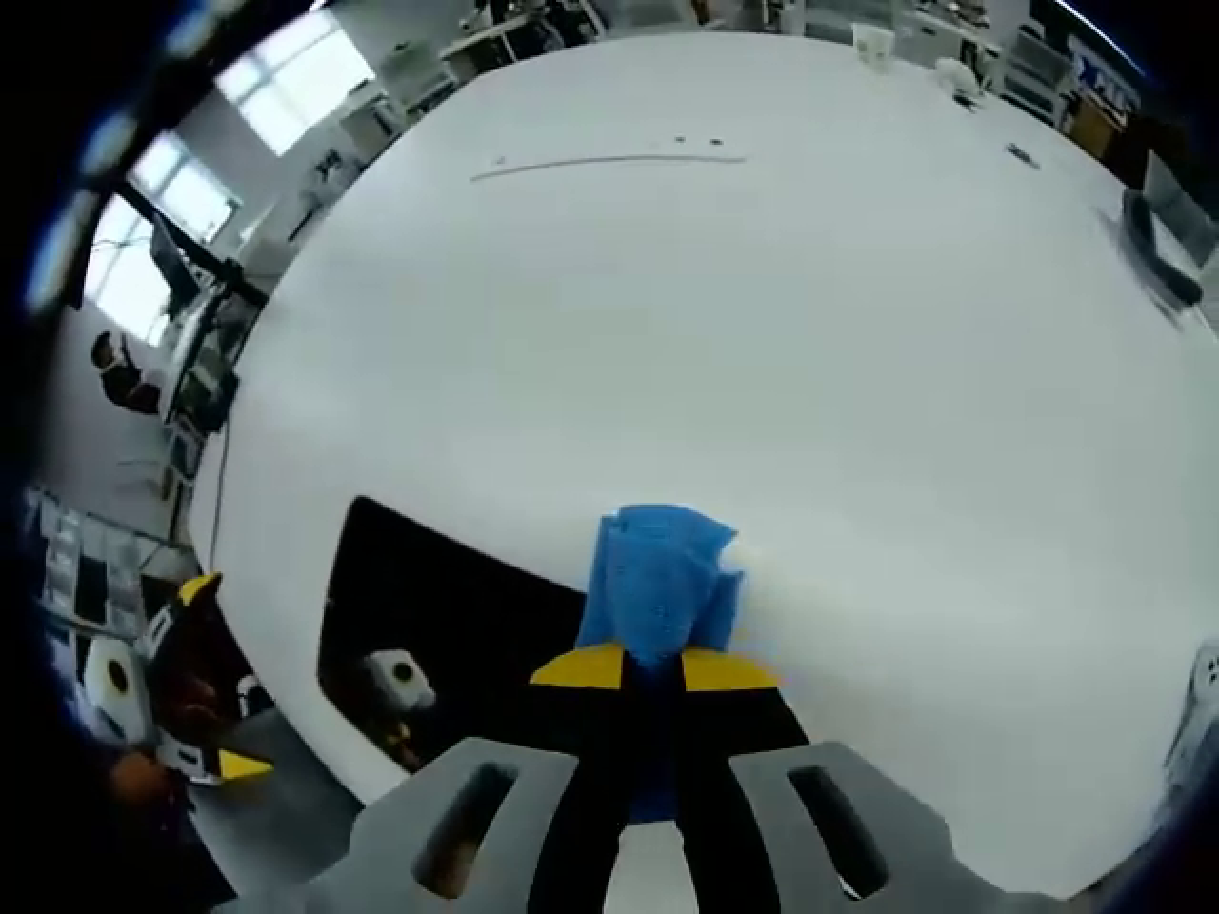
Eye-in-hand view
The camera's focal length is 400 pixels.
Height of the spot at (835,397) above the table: 0 millimeters
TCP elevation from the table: 47 millimeters
